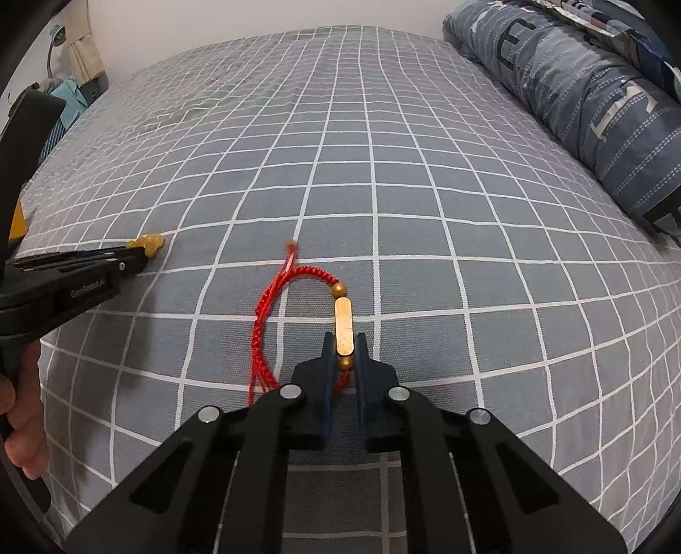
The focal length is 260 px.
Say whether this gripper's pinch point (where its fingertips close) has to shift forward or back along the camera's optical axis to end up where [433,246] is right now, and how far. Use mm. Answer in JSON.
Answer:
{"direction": "forward", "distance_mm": 28}

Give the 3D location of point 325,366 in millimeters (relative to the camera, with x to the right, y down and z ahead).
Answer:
(-8, 31, 88)

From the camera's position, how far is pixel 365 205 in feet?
0.58

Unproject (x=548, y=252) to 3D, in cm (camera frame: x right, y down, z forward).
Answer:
(15.6, -2.0, 15.9)

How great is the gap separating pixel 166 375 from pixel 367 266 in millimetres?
127

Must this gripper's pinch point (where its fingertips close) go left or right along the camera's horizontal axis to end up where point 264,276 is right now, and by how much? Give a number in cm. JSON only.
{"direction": "left", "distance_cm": 4.7}

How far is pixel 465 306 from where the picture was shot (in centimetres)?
13.4

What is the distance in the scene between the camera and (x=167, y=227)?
0.17 meters

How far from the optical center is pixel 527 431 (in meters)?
0.09

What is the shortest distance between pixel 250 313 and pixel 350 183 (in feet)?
0.41

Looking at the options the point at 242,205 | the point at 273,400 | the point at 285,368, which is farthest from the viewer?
the point at 242,205

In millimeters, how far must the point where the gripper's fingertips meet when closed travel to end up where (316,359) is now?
40

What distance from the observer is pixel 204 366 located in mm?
111

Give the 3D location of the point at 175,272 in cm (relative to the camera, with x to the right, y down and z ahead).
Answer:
(-11.1, -0.4, 14.3)

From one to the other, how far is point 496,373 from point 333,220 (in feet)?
0.44

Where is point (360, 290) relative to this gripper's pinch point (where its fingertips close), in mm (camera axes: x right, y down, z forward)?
(6, -30, 9)

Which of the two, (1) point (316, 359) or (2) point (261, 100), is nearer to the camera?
(1) point (316, 359)

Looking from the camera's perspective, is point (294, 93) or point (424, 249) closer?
point (424, 249)

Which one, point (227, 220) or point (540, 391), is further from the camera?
point (227, 220)

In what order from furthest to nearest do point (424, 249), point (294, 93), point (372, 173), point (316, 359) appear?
point (294, 93)
point (372, 173)
point (424, 249)
point (316, 359)

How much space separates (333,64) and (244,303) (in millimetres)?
572

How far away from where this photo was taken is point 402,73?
0.42 meters

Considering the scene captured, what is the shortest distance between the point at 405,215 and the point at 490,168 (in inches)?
5.37

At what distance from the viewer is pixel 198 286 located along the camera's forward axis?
0.450 ft

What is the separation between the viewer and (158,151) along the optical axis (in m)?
0.25

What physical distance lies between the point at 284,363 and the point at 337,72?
0.54 metres

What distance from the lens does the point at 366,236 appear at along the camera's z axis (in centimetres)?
16.0
